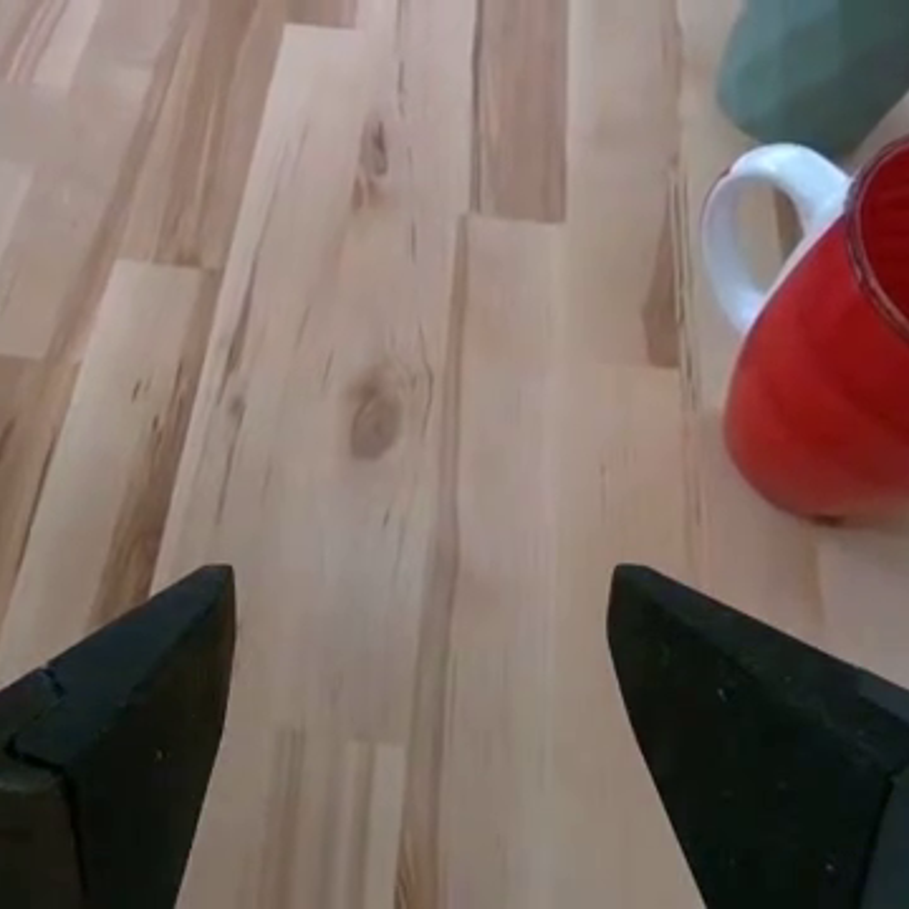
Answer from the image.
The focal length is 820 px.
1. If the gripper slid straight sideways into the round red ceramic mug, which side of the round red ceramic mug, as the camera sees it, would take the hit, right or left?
left
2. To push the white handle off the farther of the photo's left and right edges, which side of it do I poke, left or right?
right
